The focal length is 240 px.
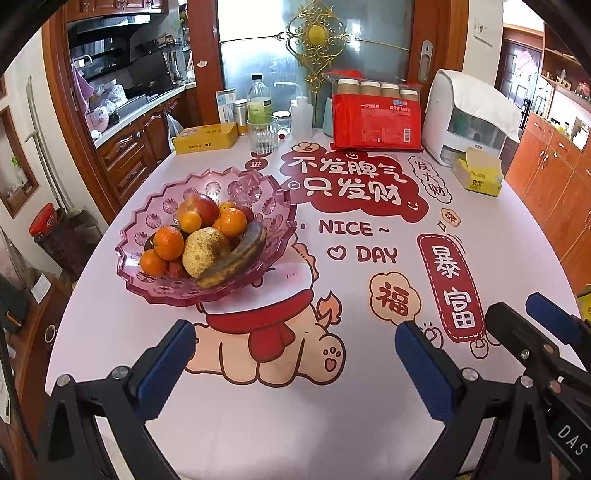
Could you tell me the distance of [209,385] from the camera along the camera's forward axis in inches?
8.94

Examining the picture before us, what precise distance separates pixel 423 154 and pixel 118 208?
1.500m

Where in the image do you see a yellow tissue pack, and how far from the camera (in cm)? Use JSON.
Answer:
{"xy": [478, 171], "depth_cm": 49.0}

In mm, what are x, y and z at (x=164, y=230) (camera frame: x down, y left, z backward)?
(-14, 169, -275)

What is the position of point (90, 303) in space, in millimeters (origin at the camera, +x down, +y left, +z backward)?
(102, 358, -288)

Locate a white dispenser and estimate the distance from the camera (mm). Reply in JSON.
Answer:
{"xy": [471, 116], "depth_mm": 457}

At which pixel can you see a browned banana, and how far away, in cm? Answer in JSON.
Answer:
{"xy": [240, 258], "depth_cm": 28.0}

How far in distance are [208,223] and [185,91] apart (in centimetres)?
213.3

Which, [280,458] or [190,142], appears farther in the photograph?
[190,142]

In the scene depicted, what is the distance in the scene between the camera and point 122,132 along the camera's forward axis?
3.559ft

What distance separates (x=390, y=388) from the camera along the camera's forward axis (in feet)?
0.734

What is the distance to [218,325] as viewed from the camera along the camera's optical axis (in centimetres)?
28.1

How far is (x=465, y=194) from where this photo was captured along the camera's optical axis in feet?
1.642

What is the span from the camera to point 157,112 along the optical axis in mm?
1406

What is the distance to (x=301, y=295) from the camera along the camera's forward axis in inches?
12.38

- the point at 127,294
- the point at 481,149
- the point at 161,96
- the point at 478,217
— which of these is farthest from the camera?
the point at 161,96

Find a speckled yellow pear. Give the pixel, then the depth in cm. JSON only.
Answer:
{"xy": [204, 250], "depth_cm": 28.5}

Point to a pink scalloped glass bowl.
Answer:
(139, 233)

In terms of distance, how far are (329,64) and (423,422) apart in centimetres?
86.6

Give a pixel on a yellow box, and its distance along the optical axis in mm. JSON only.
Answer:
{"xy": [204, 137], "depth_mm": 601}

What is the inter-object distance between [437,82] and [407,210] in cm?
45.0

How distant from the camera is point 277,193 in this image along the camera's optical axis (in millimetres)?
365

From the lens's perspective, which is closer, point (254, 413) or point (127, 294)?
point (254, 413)
